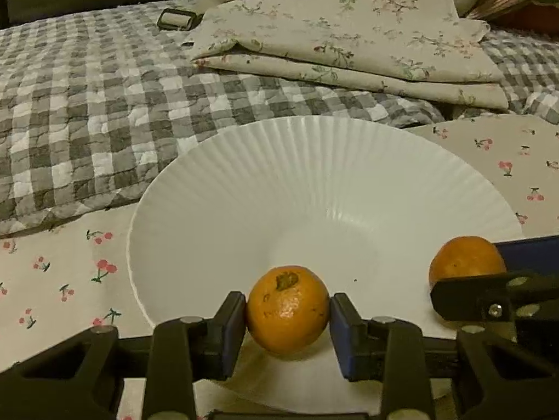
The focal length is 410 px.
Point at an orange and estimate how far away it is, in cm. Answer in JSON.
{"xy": [288, 303], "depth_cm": 14.3}
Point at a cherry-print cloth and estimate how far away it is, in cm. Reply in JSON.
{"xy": [53, 276], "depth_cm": 21.8}
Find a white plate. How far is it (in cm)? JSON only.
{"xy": [358, 201], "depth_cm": 26.4}
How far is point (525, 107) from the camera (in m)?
0.37
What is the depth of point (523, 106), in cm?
37.7
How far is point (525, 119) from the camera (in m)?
0.34
